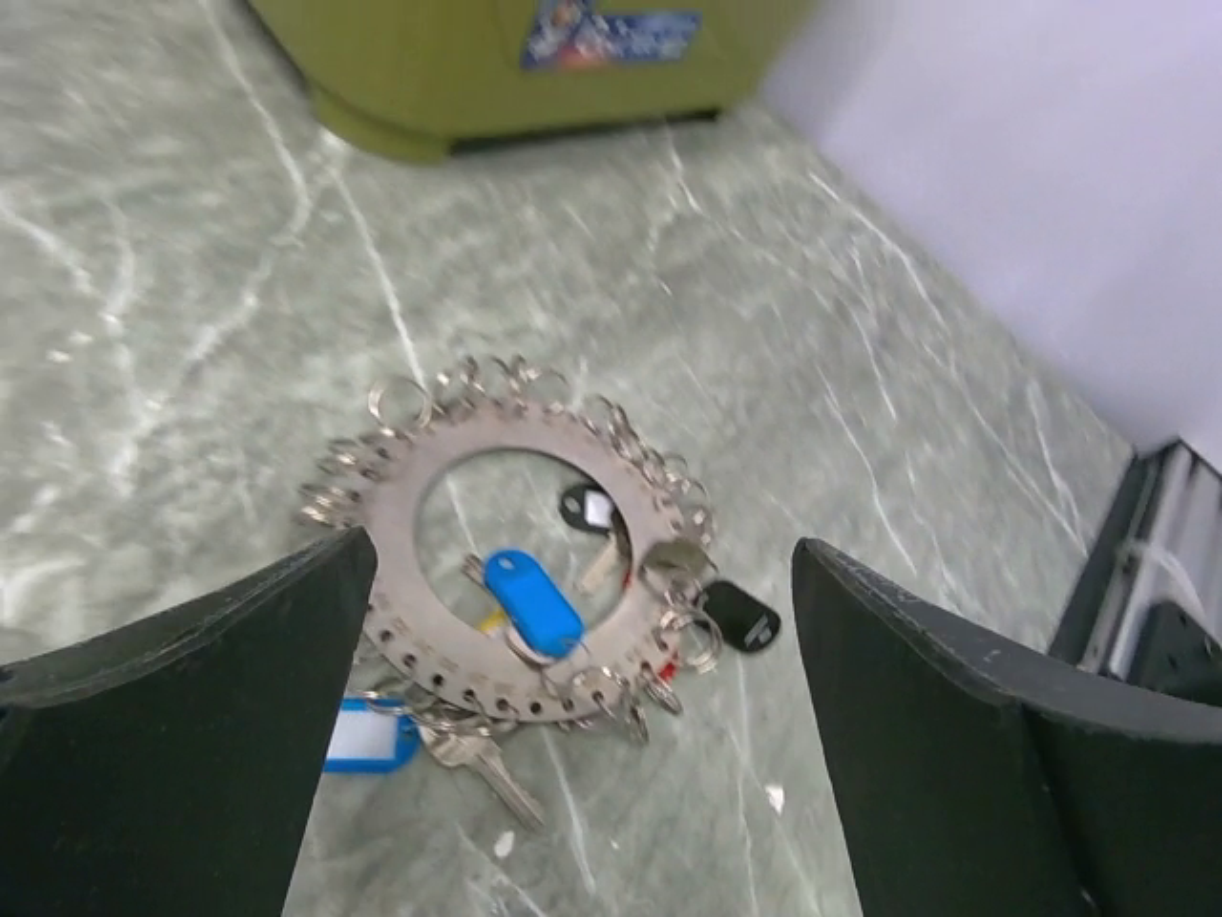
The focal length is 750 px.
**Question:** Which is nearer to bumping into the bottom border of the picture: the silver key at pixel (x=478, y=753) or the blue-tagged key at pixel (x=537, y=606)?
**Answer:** the silver key

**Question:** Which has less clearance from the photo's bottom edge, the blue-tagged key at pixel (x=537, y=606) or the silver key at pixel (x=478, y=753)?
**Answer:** the silver key

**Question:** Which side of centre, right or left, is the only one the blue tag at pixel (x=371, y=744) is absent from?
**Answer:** right

